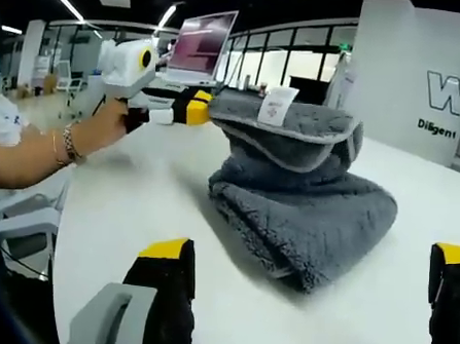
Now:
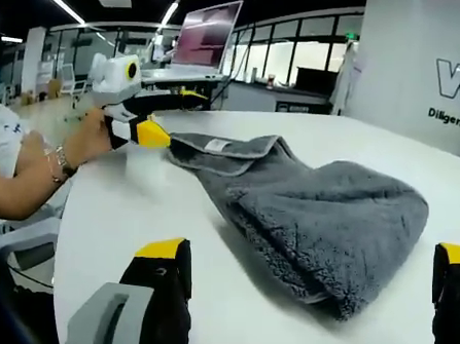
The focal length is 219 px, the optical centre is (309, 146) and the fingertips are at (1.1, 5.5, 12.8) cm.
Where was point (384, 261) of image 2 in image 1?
[345, 245]
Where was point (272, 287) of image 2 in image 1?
[246, 261]
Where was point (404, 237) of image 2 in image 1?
[369, 228]
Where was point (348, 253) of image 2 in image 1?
[310, 233]
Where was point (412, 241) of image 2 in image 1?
[378, 233]
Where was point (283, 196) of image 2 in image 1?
[261, 189]
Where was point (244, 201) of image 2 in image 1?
[227, 192]
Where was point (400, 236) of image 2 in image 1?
[365, 227]
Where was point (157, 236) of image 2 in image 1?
[160, 235]
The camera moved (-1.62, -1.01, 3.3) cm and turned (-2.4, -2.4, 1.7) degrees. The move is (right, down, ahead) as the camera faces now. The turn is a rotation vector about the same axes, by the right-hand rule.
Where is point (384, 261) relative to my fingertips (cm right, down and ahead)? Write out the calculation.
Match in image 1: (345, 245)
Lens distortion: too large to triangulate
Estimated depth ~ 14.0 cm
Right of the camera ~ 5.6 cm
Down from the camera ~ 8.6 cm
Offset = (right, down, depth) - fingertips = (5.6, 8.6, 14.0) - (1.1, 5.5, 12.8) = (4.5, 3.1, 1.2) cm
Between the fingers? no
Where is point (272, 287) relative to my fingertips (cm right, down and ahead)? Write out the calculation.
Match in image 1: (246, 261)
Lens distortion: too large to triangulate
Estimated depth ~ 14.3 cm
Right of the camera ~ -2.9 cm
Down from the camera ~ 11.0 cm
Offset = (right, down, depth) - fingertips = (-2.9, 11.0, 14.3) - (1.1, 5.5, 12.8) = (-4.0, 5.5, 1.5) cm
Between the fingers? no
